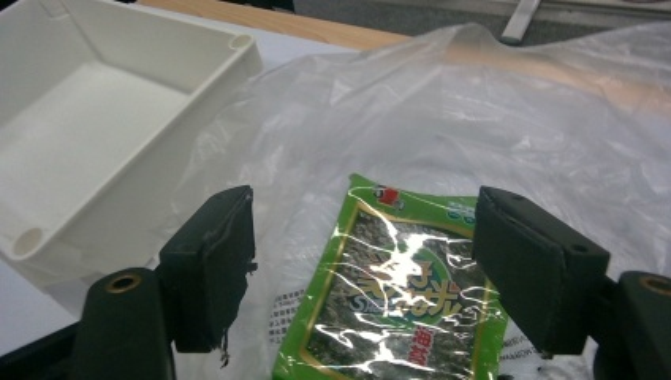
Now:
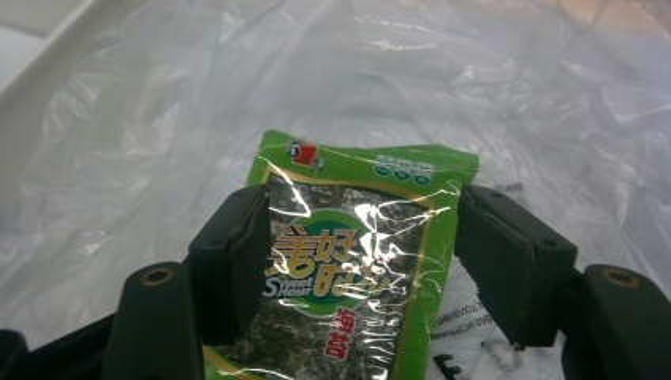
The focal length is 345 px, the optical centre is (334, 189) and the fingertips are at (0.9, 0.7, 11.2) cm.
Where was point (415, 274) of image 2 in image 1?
[482, 302]
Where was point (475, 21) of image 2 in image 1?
[532, 101]
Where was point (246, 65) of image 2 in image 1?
[349, 122]
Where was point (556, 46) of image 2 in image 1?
[600, 128]
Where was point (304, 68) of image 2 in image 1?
[394, 128]
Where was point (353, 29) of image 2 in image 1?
[438, 101]
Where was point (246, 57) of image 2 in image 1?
[350, 116]
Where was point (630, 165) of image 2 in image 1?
[666, 227]
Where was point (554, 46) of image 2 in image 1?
[599, 127]
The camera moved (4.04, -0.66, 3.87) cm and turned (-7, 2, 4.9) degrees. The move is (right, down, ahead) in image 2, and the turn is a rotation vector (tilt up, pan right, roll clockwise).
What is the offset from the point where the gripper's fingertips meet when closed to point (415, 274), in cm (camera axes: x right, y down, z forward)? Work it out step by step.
Same point in image 1: (482, 302)
Lens distortion: small
Without the rotation = (482, 302) rotated by (7, -2, -4.9) degrees = (471, 244)
Parallax in x = 471 - 415 = 56 px
Pixels from centre = 471 - 334 = 137 px
Depth = (focal length * move right - pixels from centre * move ahead) / parallax = (345 * 4.04 - 137 * 3.87) / 56 = (1393.8 - 530.19) / 56 = 863.61 / 56 = 15.4 cm
Right of the camera = (x - centre x) * depth / focal length = (415 - 334) * 15.4 / 345 = 3.6 cm
Down from the camera = (y - centre y) * depth / focal length = (274 - 189) * 15.4 / 345 = 3.8 cm
Offset = (right, down, depth) - fingertips = (3.6, 3.8, 15.4) - (0.9, 0.7, 11.2) = (2.7, 3.1, 4.2) cm
Between the fingers? no
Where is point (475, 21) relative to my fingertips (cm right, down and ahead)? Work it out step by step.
Same point in image 1: (532, 101)
Lens distortion: small
Without the rotation = (532, 101) rotated by (7, -2, -4.9) degrees = (514, 40)
Parallax in x = 514 - 475 = 39 px
Pixels from centre = 514 - 334 = 180 px
Depth = (focal length * move right - pixels from centre * move ahead) / parallax = (345 * 4.04 - 180 * 3.87) / 39 = (1393.8 - 696.6) / 39 = 697.2 / 39 = 17.9 cm
Right of the camera = (x - centre x) * depth / focal length = (475 - 334) * 17.9 / 345 = 7.3 cm
Down from the camera = (y - centre y) * depth / focal length = (21 - 189) * 17.9 / 345 = -8.7 cm
Offset = (right, down, depth) - fingertips = (7.3, -8.7, 17.9) - (0.9, 0.7, 11.2) = (6.4, -9.4, 6.7) cm
Between the fingers? no
